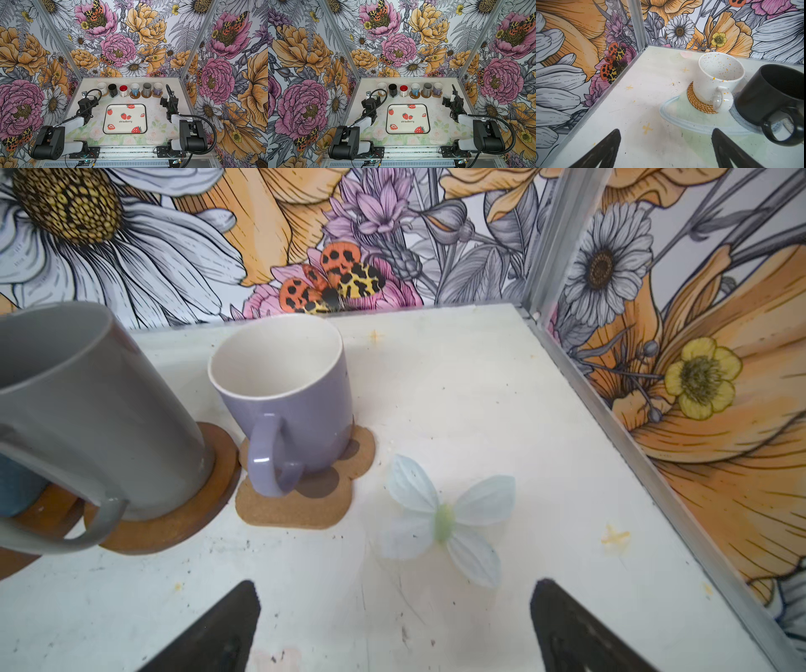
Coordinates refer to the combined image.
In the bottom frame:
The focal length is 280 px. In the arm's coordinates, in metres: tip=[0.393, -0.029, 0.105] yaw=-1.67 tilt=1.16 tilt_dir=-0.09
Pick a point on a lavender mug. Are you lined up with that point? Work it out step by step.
Lavender mug: pixel (297, 411)
Going straight down, the gripper lands at: (396, 635)
Error right in the image ≈ -0.058 m
Error up in the image ≈ 0.099 m
Image right, in the arm's axes = (cos(yaw), sin(yaw)) = (cos(-1.67), sin(-1.67)) = (-0.099, -0.995)
Image up, in the arm's axes = (-sin(yaw), cos(yaw)) = (0.995, -0.099)
Move = error right × image right + error up × image up = -0.058 × (-0.099, -0.995) + 0.099 × (0.995, -0.099) = (0.104, 0.048) m
Goal = tip + move = (0.393, -0.029) + (0.104, 0.048) = (0.497, 0.019) m
Length of the move = √(0.104² + 0.048²) = 0.115 m
Lined up (within 0.02 m)? 0.115 ≥ 0.02, so no
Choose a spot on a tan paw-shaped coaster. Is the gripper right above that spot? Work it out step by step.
Tan paw-shaped coaster: pixel (301, 503)
Going straight down, the gripper lands at: (396, 635)
Error right in the image ≈ -0.072 m
Error up in the image ≈ 0.080 m
Image right, in the arm's axes = (cos(yaw), sin(yaw)) = (cos(-1.67), sin(-1.67)) = (-0.099, -0.995)
Image up, in the arm's axes = (-sin(yaw), cos(yaw)) = (0.995, -0.099)
Move = error right × image right + error up × image up = -0.072 × (-0.099, -0.995) + 0.080 × (0.995, -0.099) = (0.087, 0.064) m
Goal = tip + move = (0.393, -0.029) + (0.087, 0.064) = (0.480, 0.035) m
Length of the move = √(0.087² + 0.064²) = 0.108 m
Lined up (within 0.02 m)? 0.108 ≥ 0.02, so no
